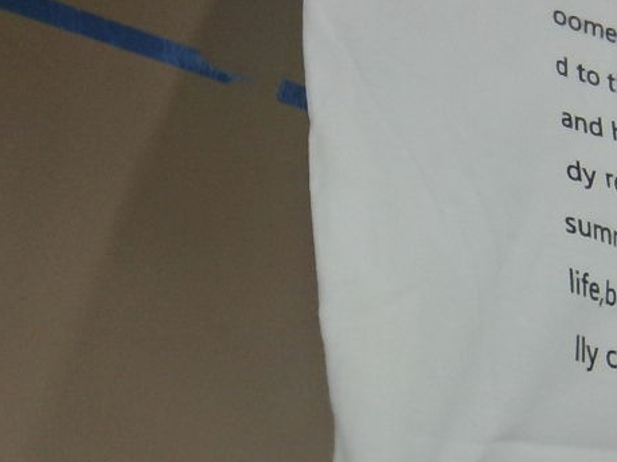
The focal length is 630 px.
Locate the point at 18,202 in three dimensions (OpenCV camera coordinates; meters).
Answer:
(-0.126, -0.012, 0.278)

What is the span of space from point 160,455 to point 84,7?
0.664ft

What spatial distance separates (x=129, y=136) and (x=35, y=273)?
2.91 inches

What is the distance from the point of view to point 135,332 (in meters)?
0.289

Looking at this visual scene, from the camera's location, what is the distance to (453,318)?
0.195 m

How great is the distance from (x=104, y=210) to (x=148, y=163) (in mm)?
29

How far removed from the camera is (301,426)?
0.994 ft

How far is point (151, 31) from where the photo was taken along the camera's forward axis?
27.5 cm

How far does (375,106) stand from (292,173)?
0.098m

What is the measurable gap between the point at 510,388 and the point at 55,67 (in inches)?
8.76

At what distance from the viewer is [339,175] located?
0.195 meters

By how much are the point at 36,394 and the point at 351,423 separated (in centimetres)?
17.4

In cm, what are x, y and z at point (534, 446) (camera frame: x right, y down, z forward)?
(7.5, 7.1, 20.2)

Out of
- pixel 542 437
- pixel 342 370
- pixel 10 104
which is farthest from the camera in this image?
pixel 10 104

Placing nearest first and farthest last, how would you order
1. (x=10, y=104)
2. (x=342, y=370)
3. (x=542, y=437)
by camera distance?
(x=342, y=370) → (x=542, y=437) → (x=10, y=104)

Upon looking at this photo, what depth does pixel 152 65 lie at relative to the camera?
0.278 m

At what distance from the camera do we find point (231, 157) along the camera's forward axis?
29.0cm

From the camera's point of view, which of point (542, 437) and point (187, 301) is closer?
point (542, 437)

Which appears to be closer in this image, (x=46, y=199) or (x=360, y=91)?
(x=360, y=91)

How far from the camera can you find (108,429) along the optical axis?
28.8 cm

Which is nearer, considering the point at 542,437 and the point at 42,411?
the point at 542,437

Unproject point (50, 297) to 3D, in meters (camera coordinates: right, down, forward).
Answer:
(-0.115, 0.030, 0.283)

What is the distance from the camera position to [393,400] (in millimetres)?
181
